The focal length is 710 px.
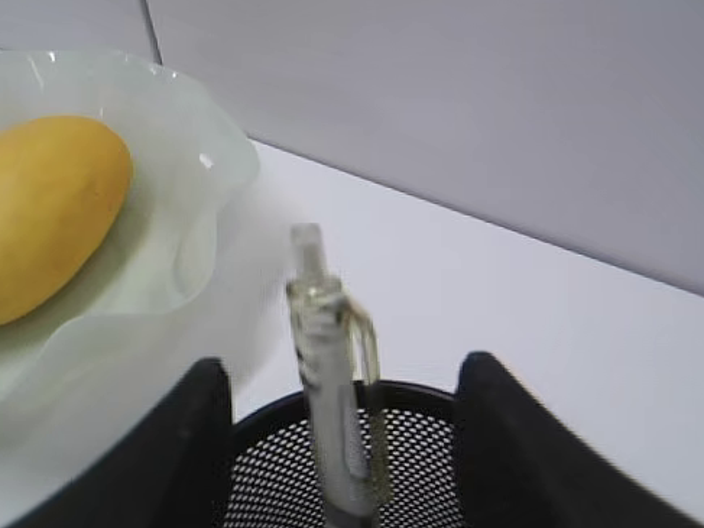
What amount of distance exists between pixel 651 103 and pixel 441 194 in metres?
0.11

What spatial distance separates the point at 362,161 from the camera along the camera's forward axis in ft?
1.14

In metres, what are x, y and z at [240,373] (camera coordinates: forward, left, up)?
(0.263, 0.041, -0.041)

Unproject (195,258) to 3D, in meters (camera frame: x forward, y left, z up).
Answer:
(0.261, 0.057, 0.002)

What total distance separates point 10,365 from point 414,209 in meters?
0.18

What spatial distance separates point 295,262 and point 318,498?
148 millimetres

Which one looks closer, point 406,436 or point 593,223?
point 406,436

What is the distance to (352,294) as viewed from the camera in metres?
0.29

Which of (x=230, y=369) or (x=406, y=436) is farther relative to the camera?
(x=230, y=369)

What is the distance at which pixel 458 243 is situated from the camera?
12.26 inches

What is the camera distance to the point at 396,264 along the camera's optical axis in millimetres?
304

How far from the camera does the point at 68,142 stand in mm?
301

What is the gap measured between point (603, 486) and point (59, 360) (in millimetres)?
193

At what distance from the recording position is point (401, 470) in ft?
0.56

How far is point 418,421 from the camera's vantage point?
159 mm

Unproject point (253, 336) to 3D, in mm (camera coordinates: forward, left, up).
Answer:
(277, 38, -28)

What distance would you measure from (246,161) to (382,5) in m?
0.08

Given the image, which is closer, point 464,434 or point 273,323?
point 464,434

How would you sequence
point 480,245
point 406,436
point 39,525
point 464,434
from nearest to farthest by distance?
1. point 39,525
2. point 464,434
3. point 406,436
4. point 480,245

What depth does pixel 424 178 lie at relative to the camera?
33.1cm

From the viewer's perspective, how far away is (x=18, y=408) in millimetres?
237

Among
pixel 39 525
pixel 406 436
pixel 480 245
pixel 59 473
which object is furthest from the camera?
pixel 480 245

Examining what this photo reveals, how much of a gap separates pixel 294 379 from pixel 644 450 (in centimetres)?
12.0
